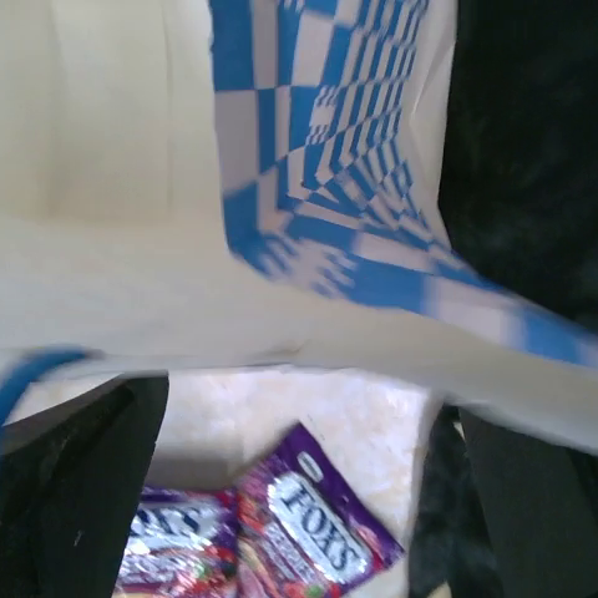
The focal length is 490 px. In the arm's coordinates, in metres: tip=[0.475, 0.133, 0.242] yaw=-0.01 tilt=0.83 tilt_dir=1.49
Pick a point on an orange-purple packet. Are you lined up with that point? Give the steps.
Orange-purple packet: pixel (312, 542)
Spot straight below the gripper: (291, 314)
Gap right in the picture: about 0.017 m
Gap up in the picture: about -0.171 m
Picture right, in the arm's axes = (cos(yaw), sin(yaw)) = (cos(-0.01), sin(-0.01)) = (1.000, -0.010)
Picture up, in the arm's axes = (-sin(yaw), cos(yaw)) = (0.010, 1.000)
Move = gap right * picture right + gap up * picture up = 0.017 * (1.000, -0.010) + (-0.171) * (0.010, 1.000) = (0.015, -0.171) m
New position = tip + move = (0.475, 0.133) + (0.015, -0.171) = (0.490, -0.038) m
Distance to move = sqrt(0.015^2 + (-0.171)^2) = 0.172 m
Lined up (within 0.02 m)? 0.172 >= 0.02, so no
